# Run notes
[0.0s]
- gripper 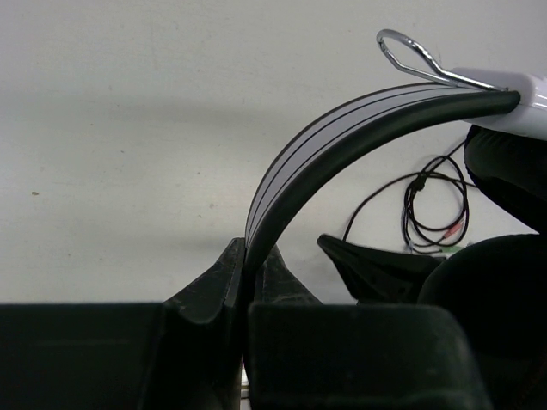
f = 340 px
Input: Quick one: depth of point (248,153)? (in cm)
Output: It's 45.3 centimeters away.
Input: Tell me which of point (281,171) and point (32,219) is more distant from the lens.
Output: The more distant is point (32,219).
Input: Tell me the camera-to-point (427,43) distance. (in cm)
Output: I'd say 56.1 centimeters.
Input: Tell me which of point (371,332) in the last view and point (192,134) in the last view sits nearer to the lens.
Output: Should be point (371,332) in the last view.
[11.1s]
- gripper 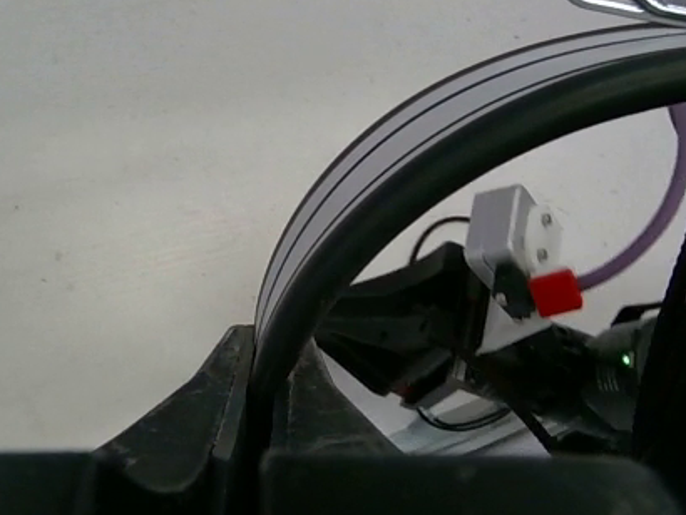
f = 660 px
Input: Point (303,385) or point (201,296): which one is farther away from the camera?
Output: It would be point (201,296).
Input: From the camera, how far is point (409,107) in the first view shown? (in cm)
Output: Around 9.7 centimeters.
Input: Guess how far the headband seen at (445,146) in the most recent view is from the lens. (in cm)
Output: Somewhere near 9.5 centimeters.
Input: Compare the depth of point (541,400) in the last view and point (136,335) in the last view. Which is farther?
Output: Point (136,335) in the last view, it's more distant.
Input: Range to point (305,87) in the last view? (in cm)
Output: Somewhere near 55.1 centimeters.
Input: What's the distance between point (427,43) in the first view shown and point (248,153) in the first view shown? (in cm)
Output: About 36.6 centimeters, straight-line.
